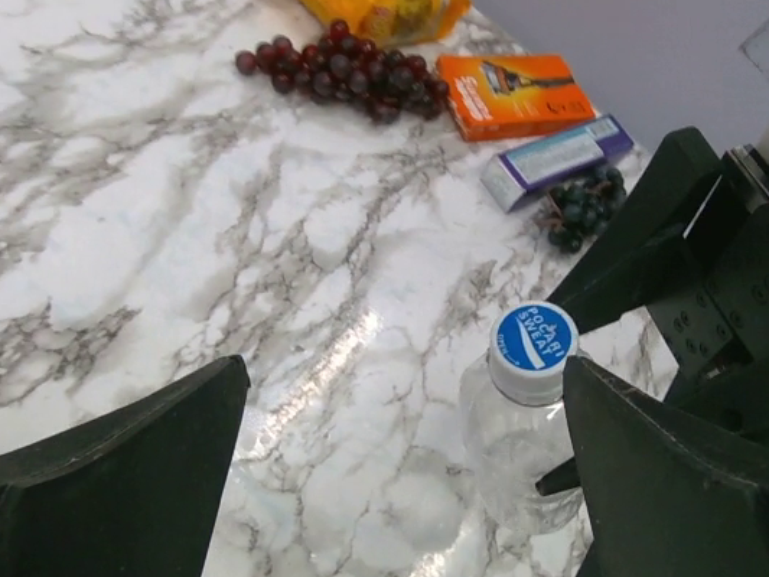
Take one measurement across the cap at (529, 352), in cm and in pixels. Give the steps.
Real size ≈ 3.5 cm
Edges: (514, 401), (546, 303)
Apparent size = √((546 - 514)² + (401 - 303)²) = 103 px
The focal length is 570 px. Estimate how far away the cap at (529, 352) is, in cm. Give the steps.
Distance from the camera = focal length × real size / apparent size = 570 × 3.5 / 103 = 19.4 cm
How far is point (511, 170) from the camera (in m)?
0.548
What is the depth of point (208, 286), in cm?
43.3
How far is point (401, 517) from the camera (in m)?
0.406
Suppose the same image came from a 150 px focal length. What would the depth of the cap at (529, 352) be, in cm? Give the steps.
Distance from the camera = focal length × real size / apparent size = 150 × 3.5 / 103 = 5.1 cm
